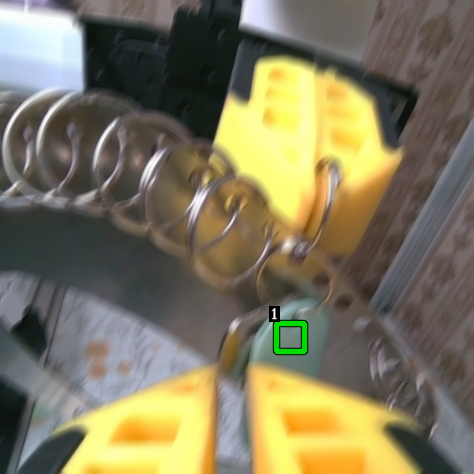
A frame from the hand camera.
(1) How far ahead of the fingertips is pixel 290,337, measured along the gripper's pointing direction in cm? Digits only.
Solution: 1.0
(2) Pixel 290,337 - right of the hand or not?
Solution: Yes
